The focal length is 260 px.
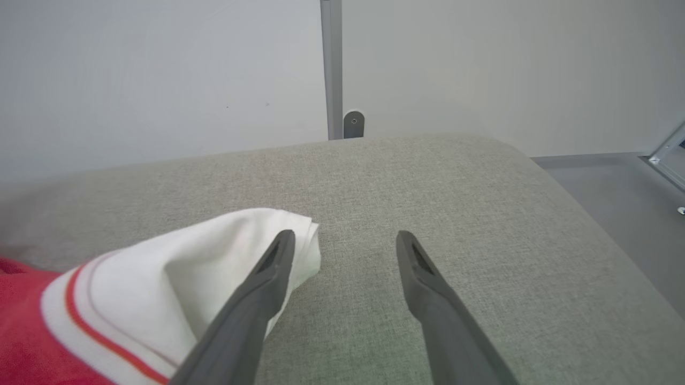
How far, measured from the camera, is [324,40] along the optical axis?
0.39 metres

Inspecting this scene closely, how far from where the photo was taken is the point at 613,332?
0.459ft

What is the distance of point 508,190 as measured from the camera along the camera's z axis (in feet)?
0.72

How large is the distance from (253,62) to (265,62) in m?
0.02

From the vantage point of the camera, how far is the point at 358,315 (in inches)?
5.90

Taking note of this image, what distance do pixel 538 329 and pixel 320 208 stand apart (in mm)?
155

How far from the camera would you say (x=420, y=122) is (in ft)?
1.70

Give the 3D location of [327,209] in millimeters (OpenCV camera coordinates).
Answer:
(-10, 14, 207)

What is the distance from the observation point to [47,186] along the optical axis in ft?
0.81

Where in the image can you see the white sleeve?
[213, 256]

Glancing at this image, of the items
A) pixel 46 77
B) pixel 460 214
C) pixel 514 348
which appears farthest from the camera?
pixel 46 77

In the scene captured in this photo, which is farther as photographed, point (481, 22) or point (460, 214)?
point (481, 22)

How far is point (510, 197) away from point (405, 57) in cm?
31.0

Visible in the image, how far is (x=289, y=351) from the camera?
0.14m

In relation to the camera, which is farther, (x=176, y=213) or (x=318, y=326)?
(x=176, y=213)

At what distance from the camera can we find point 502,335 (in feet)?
0.47

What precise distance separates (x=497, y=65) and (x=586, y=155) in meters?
0.43

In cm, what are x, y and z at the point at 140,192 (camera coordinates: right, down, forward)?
(-17.6, 0.0, 23.1)
